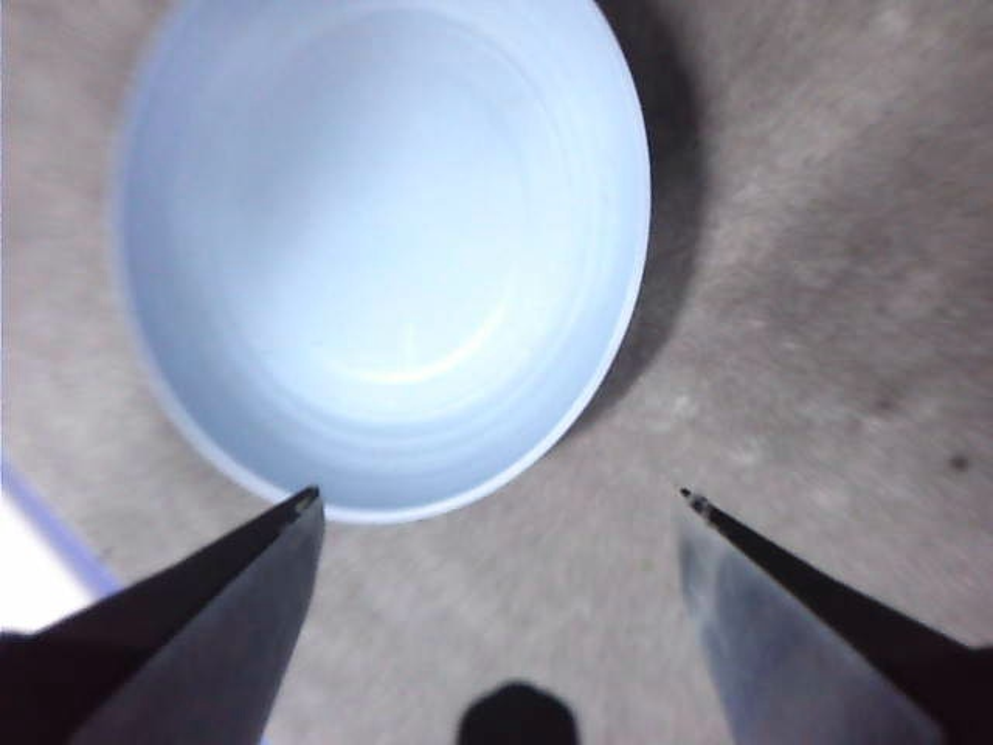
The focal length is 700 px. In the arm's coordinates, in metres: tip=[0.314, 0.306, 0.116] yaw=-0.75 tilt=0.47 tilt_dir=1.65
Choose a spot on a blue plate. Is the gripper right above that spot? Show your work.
Blue plate: pixel (388, 250)
Spot straight below the gripper: (614, 434)
Offset right in the picture ≈ -0.081 m
Offset up in the picture ≈ 0.061 m
Picture right, in the arm's axes = (cos(yaw), sin(yaw)) = (cos(-0.75), sin(-0.75)) = (0.732, -0.682)
Picture up, in the arm's axes = (-sin(yaw), cos(yaw)) = (0.682, 0.732)
Move = offset right * picture right + offset up * picture up = -0.081 * (0.732, -0.682) + 0.061 * (0.682, 0.732) = (-0.018, 0.100) m
Target = tip + move = (0.314, 0.306) + (-0.018, 0.100) = (0.296, 0.406) m
Distance to move = sqrt((-0.018)^2 + 0.100^2) = 0.102 m
Lined up (within 0.02 m)? 0.102 >= 0.02, so no
